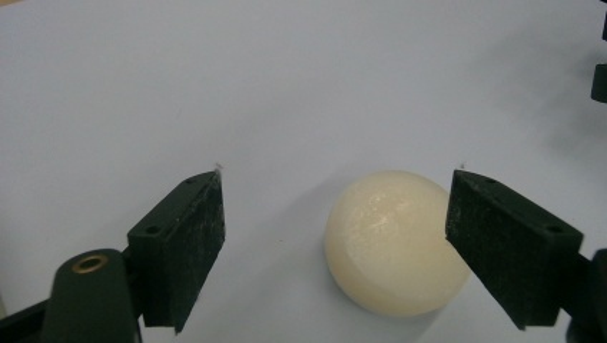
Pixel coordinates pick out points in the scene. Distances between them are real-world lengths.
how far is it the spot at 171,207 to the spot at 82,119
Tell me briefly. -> Around 17.5 cm.
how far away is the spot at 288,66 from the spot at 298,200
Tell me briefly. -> 11.6 cm or so.
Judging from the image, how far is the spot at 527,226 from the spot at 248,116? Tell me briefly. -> It's about 17.5 cm.
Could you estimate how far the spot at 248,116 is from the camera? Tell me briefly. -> Estimated at 21.2 cm.
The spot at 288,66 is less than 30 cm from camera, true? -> yes
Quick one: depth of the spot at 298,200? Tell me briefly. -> 18.0 cm from the camera.
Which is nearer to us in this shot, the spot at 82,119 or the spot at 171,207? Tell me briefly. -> The spot at 171,207 is in front.
